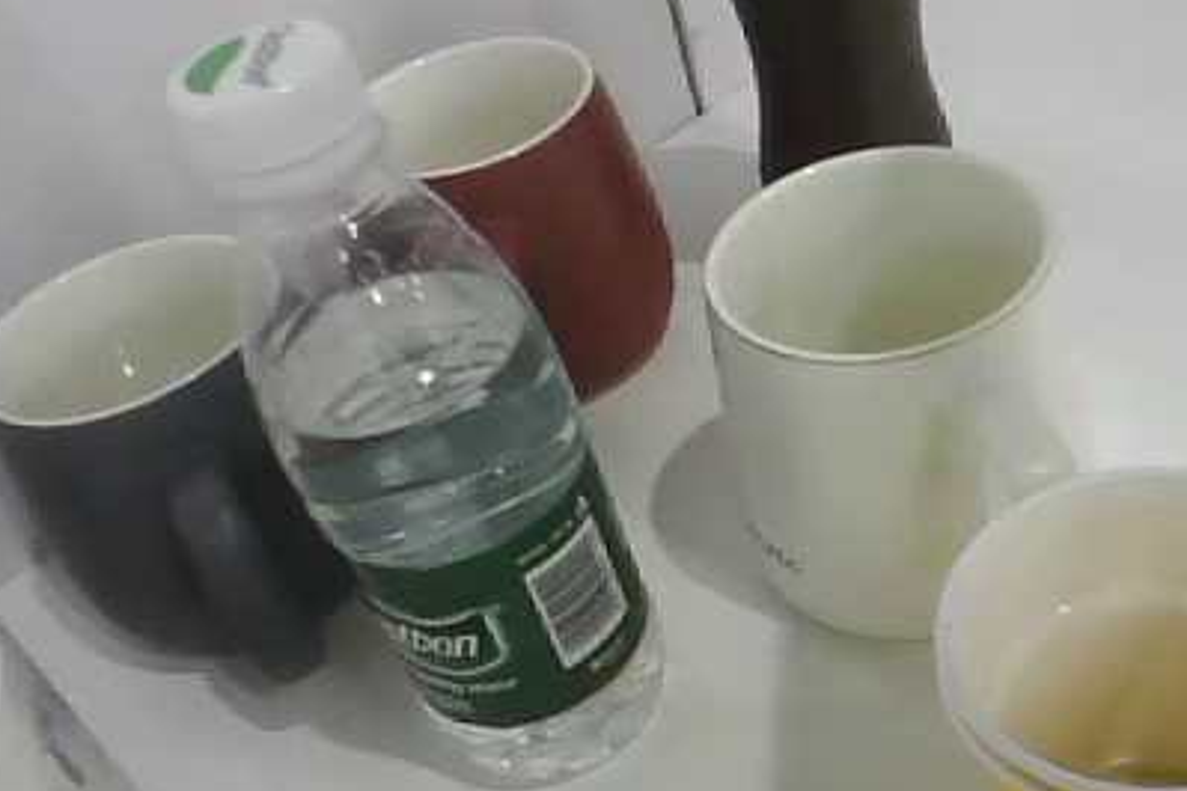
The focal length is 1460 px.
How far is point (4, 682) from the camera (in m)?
0.272
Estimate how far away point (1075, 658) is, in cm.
28.7
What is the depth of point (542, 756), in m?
0.339
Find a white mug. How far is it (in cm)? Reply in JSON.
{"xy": [876, 382], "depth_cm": 30.3}
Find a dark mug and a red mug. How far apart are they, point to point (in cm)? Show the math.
Dark mug: pixel (135, 450), depth ≈ 34.0 cm
Red mug: pixel (534, 185), depth ≈ 40.2 cm
Offset across the image ≈ 11.2 cm
Depth offset = 40.2 - 34.0 = 6.2 cm
Total distance = √(offset across the image² + depth offset²) = √(11.2² + 6.2²) = 12.8 cm
